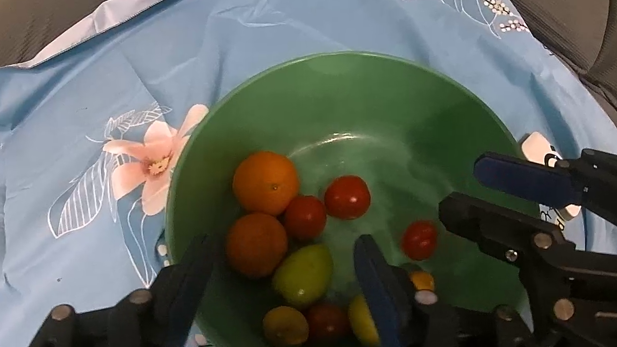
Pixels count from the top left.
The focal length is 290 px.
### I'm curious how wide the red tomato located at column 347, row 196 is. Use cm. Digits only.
3.2

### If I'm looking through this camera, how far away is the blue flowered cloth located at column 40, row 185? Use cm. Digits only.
23.0

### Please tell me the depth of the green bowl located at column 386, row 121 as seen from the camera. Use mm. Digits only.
214

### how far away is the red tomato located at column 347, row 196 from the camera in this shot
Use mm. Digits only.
189

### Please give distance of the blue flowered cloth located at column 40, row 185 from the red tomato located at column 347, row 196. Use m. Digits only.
0.312

